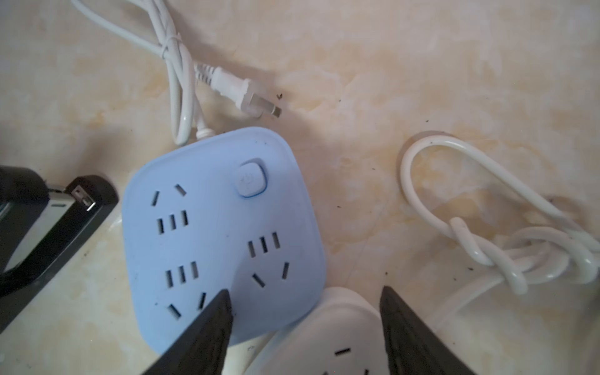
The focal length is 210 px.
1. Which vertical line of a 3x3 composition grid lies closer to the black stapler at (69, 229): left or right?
left
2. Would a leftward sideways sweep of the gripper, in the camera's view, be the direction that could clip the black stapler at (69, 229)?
yes
